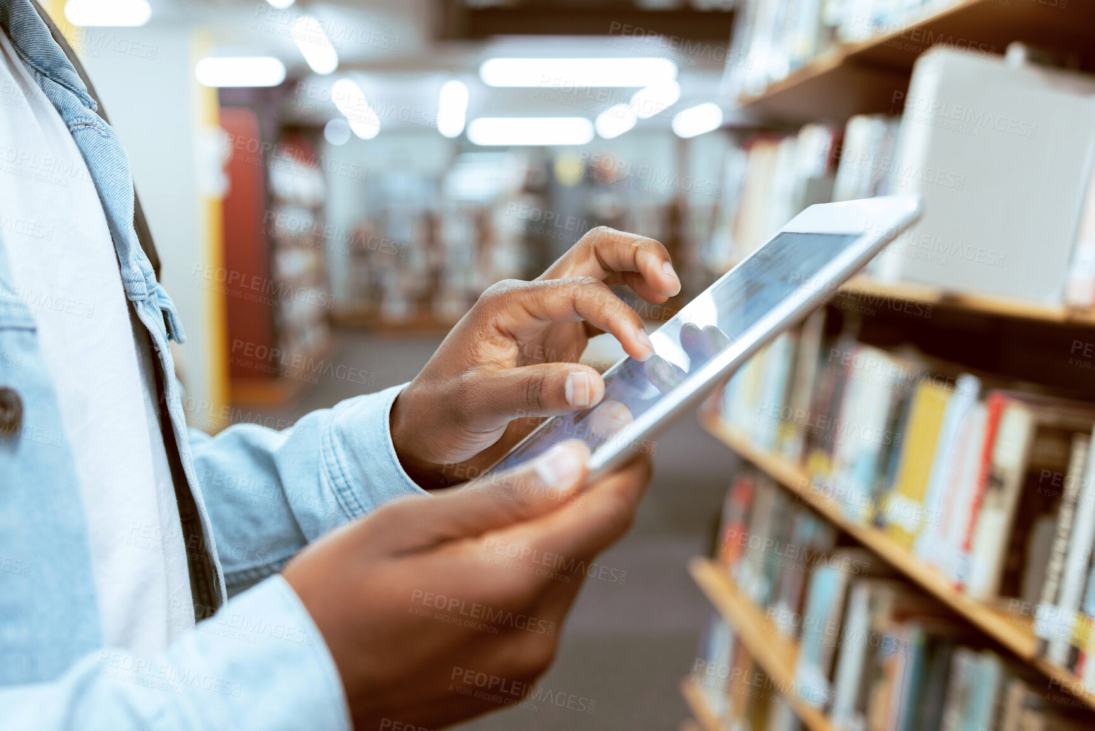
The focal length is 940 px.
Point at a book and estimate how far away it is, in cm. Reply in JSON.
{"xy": [1063, 528], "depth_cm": 89.0}
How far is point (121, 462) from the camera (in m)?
0.619
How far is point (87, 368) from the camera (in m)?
0.612
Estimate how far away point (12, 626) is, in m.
0.524
